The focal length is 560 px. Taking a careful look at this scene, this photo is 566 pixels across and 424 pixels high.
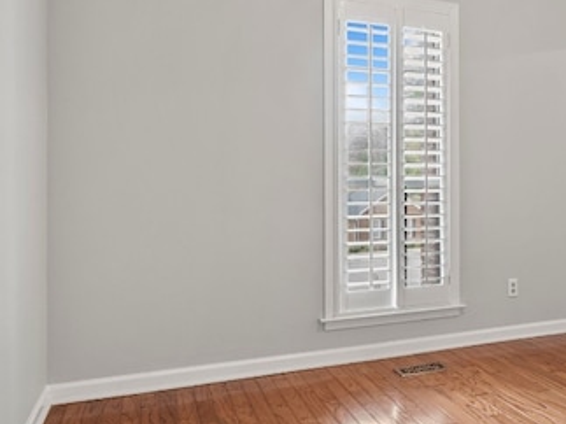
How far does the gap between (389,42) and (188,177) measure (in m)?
1.49

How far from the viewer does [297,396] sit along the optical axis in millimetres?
3053

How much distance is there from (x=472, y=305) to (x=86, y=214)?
2450mm

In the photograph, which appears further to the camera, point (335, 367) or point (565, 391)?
point (335, 367)

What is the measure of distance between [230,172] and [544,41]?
2.47 metres

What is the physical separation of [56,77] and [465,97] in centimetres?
243

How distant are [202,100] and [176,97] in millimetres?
138

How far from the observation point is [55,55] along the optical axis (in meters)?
3.12

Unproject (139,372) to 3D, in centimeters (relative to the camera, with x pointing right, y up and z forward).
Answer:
(-74, -85, 328)

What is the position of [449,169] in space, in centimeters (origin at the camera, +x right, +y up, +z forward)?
(111, 29, 362)

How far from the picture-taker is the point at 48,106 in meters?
3.13

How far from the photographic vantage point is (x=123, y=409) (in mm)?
3062

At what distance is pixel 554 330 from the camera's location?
3.92 metres

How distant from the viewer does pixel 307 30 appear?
339 cm

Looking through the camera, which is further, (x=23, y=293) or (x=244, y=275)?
(x=244, y=275)

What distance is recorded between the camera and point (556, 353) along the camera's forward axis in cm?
349

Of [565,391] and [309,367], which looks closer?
[565,391]

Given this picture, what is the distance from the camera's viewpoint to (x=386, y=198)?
3.52m

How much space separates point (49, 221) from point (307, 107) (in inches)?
58.7

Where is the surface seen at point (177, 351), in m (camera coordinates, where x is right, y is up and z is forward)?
(-0.55, -0.76, 3.32)

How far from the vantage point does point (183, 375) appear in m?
3.32
